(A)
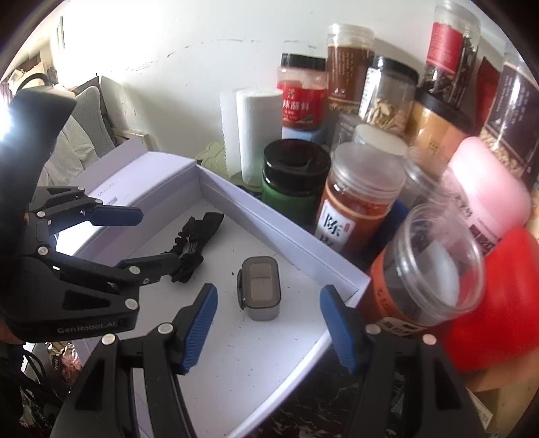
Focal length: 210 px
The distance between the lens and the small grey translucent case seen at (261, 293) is 15.1 cm.
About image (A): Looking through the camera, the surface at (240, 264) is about 21.2 cm away.
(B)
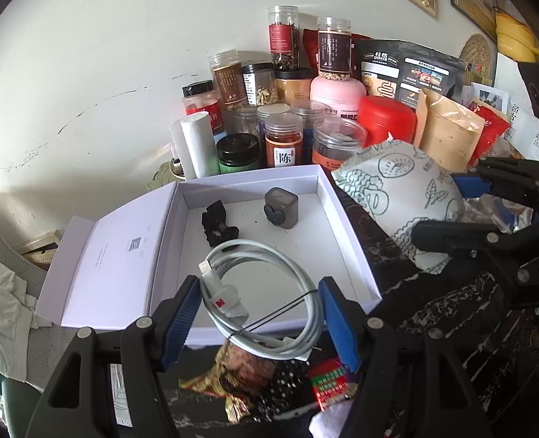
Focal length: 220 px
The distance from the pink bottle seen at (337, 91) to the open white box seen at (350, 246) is 25.8 cm.
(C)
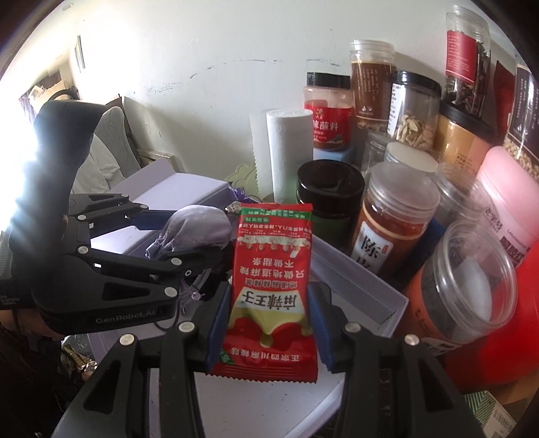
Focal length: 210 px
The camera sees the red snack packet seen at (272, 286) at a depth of 12.0 cm.
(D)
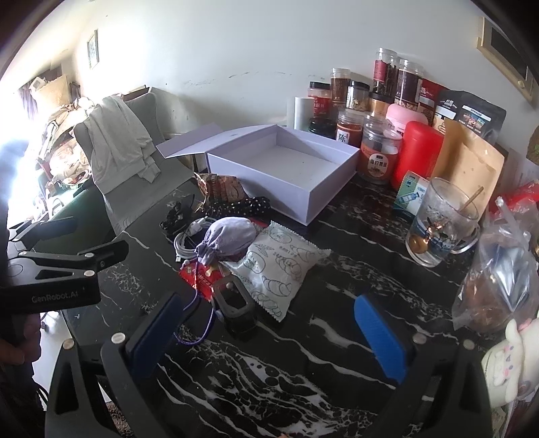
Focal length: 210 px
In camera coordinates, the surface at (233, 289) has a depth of 18.7 cm.
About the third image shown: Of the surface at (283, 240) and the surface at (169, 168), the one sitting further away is the surface at (169, 168).
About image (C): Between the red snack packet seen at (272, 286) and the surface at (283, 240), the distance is 3.4 cm.
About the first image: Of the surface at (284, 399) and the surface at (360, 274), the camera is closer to the surface at (284, 399).
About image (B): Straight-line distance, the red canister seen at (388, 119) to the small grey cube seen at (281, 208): 21.1 cm.
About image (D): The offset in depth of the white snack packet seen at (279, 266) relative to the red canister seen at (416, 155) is -8.7 cm.
